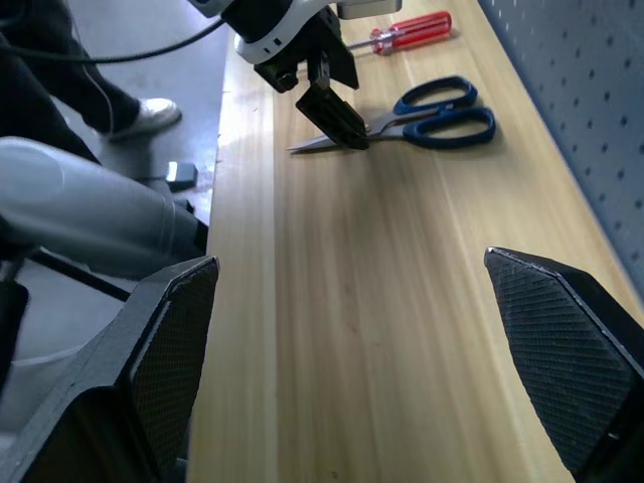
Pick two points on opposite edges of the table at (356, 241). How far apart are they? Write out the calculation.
True size ~ 28.4 cm
Edges: (209, 241), (607, 241)
Apparent size = 607 - 209 = 398 px
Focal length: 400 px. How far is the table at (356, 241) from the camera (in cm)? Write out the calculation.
Distance = focal length * true size / apparent size = 400 * 28.4 / 398 = 28.5 cm
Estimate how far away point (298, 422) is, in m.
0.23
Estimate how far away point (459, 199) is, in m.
0.30
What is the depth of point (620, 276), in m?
0.25
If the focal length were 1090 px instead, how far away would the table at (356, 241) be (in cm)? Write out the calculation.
Distance = focal length * true size / apparent size = 1090 * 28.4 / 398 = 77.8 cm
